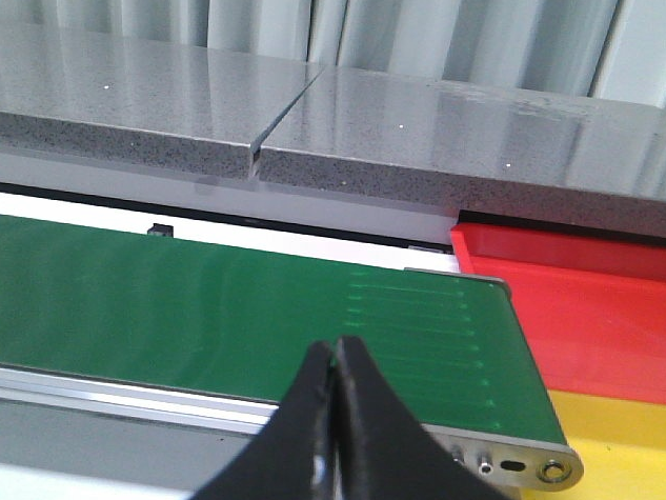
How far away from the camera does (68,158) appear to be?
1.833ft

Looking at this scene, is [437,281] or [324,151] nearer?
[437,281]

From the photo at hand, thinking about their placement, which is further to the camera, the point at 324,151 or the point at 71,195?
the point at 71,195

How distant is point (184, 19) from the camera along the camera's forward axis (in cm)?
113.9

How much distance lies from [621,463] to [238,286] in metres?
0.27

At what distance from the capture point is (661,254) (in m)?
0.54

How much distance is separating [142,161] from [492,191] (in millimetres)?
362

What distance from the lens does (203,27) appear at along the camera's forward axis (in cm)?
117.3

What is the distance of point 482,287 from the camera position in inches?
14.69

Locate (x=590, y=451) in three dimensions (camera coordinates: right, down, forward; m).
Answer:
(0.166, 0.129, 0.341)

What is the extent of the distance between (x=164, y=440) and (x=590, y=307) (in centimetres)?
40.3

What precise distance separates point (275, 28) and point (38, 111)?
2.244ft

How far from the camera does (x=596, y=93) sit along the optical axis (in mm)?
1081

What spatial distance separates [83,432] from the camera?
0.893 ft

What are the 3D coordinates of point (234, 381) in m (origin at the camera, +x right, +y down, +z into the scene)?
(-0.050, 0.067, 0.266)

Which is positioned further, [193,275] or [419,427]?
[193,275]

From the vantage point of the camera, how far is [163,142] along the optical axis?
0.53m

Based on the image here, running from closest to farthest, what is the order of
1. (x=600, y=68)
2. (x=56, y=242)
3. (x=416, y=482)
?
(x=416, y=482), (x=56, y=242), (x=600, y=68)

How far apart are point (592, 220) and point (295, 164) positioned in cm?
30.3

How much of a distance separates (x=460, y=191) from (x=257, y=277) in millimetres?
258

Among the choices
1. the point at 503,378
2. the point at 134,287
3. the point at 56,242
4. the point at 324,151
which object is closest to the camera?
the point at 503,378

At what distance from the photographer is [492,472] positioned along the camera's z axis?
0.25m

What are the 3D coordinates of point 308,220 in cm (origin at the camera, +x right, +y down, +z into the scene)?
(-2.7, -3.3, 57.4)
